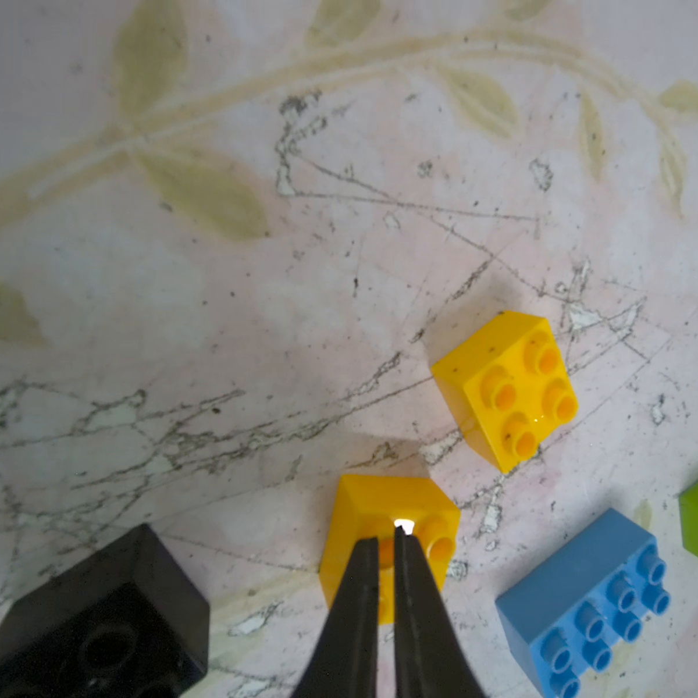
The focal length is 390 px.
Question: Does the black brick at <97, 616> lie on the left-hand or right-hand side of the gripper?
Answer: left

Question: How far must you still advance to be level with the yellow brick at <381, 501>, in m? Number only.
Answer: 0.012

